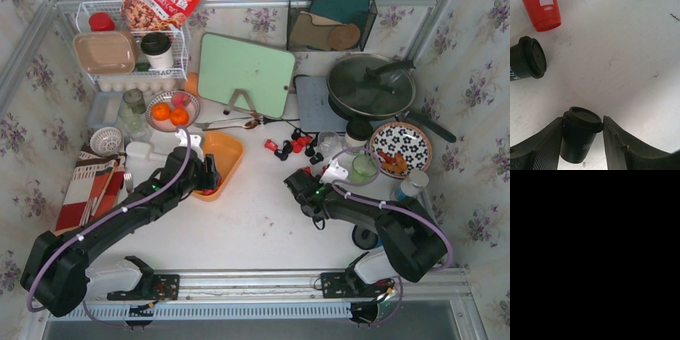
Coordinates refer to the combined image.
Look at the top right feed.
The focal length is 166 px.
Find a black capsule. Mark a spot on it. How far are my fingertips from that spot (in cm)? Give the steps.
Where the fingertips would meet: at (577, 122), depth ~ 14.9 cm
Black capsule: at (578, 135), depth ~ 13.6 cm
Ahead = object depth - fingertip depth = 13.6 - 14.9 = -1.3 cm
Right of the fingertips ~ 0.2 cm
Down from the fingertips ~ 0.9 cm
Total distance = sqrt(ahead**2 + right**2 + down**2) = sqrt((-1.3)**2 + 0.2**2 + 0.9**2) = 1.6 cm
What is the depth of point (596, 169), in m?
0.17
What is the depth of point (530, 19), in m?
0.15
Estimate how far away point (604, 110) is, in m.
0.16
